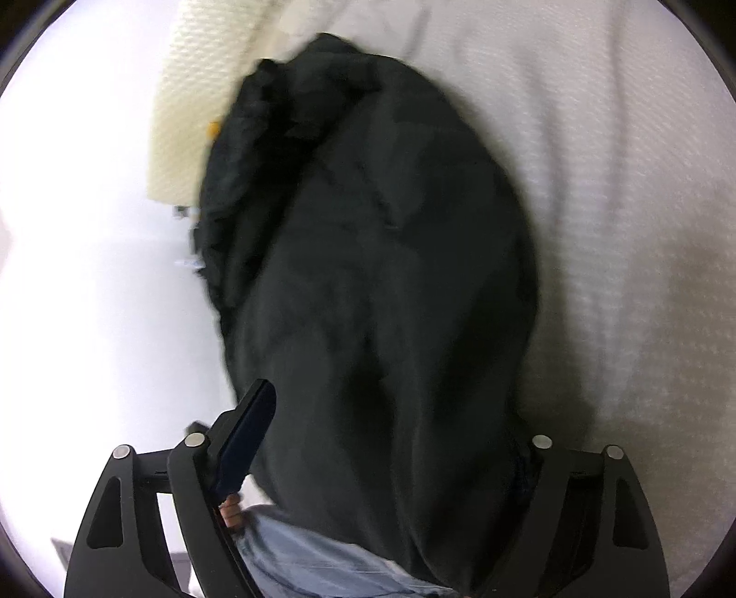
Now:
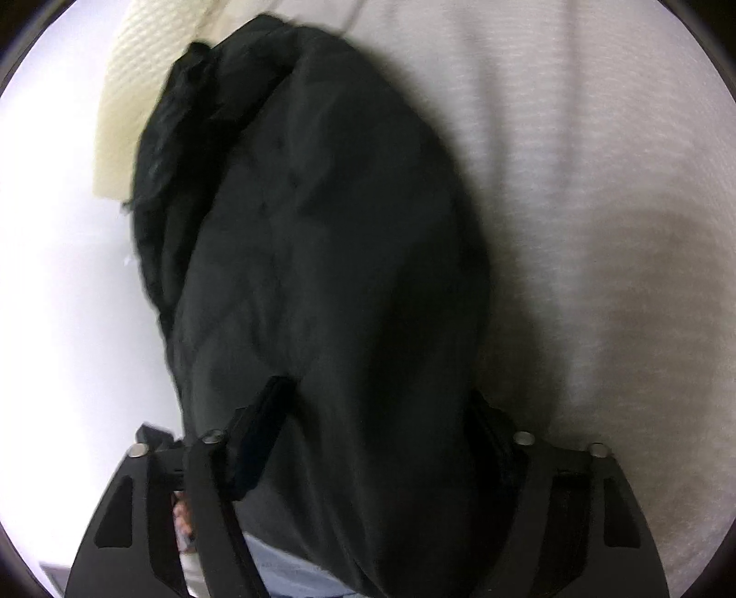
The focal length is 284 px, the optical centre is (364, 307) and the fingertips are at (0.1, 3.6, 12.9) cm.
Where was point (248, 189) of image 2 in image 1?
[329, 206]
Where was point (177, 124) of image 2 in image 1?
[255, 139]
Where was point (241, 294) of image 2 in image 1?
[326, 301]
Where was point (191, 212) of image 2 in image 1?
[264, 222]
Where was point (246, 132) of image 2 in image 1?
[322, 150]
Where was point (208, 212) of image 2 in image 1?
[281, 224]
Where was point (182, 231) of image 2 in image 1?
[253, 239]
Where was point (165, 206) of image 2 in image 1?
[236, 215]
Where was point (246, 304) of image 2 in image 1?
[330, 311]
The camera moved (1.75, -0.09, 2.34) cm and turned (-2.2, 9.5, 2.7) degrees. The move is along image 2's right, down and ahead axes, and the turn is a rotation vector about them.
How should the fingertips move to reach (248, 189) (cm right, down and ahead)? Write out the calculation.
Same point in image 1: (329, 206)
Lens distortion: too large to triangulate
Depth by eye ≈ 18.3 cm
Right of the camera ≈ -8.6 cm
Down from the camera ≈ -8.6 cm
Offset = (right, down, depth) − fingertips = (-8.6, -8.6, 18.3) − (0.1, 3.6, 12.9) = (-8.7, -12.2, 5.4) cm
Between the fingers? no
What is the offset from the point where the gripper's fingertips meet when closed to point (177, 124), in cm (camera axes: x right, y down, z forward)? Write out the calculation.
Same point in image 1: (255, 139)
Lens distortion: too large to triangulate
Depth by eye ≈ 16.9 cm
Right of the camera ≈ -16.5 cm
Down from the camera ≈ -16.1 cm
Offset = (right, down, depth) − fingertips = (-16.5, -16.1, 16.9) − (0.1, 3.6, 12.9) = (-16.6, -19.7, 4.0) cm
Between the fingers? no
